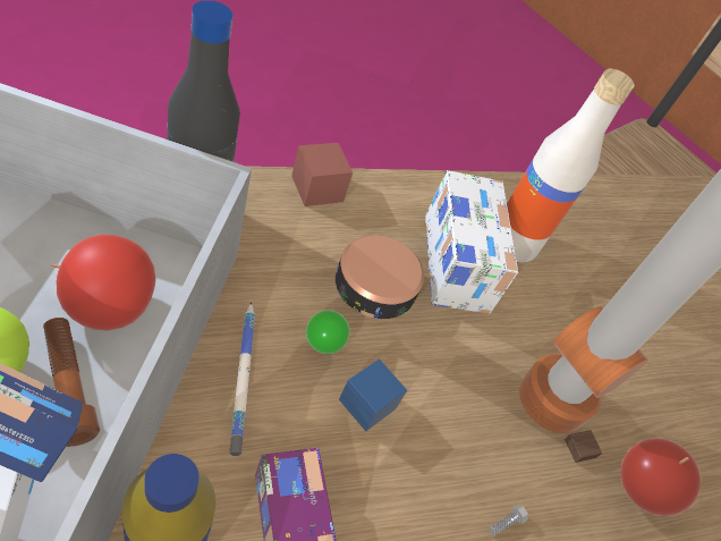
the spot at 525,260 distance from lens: 76.8 cm
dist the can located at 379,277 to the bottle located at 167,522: 32.1 cm
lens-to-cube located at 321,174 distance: 71.2 cm
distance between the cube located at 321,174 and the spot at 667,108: 113.0 cm
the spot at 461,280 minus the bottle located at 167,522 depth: 26.5 cm
